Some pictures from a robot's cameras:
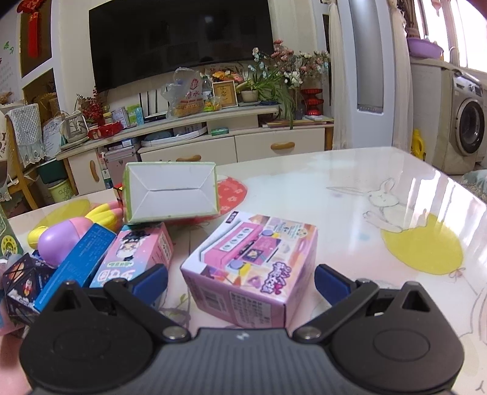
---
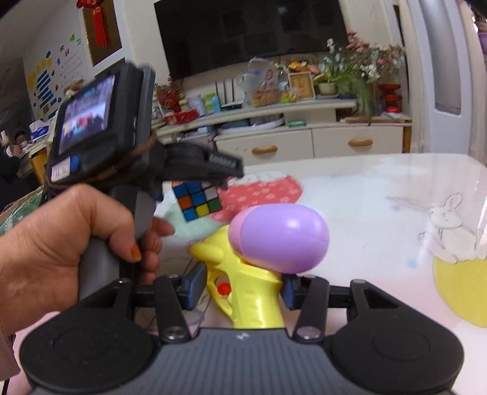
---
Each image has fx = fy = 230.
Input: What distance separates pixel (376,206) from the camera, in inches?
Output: 8
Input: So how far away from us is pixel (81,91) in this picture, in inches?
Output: 5
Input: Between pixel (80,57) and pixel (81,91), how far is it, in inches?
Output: 84
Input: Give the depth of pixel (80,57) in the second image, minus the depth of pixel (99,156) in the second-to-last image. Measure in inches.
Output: 6
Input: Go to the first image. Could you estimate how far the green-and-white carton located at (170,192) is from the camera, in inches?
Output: 7
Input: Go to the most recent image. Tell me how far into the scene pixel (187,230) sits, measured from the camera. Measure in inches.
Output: 10
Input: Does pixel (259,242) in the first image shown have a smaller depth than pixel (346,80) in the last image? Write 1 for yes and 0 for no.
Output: 1
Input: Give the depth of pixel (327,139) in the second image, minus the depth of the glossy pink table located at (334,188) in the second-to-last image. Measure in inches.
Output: 31
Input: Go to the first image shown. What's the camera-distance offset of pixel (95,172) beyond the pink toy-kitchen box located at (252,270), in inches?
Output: 39
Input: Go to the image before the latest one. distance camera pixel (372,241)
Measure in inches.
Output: 7
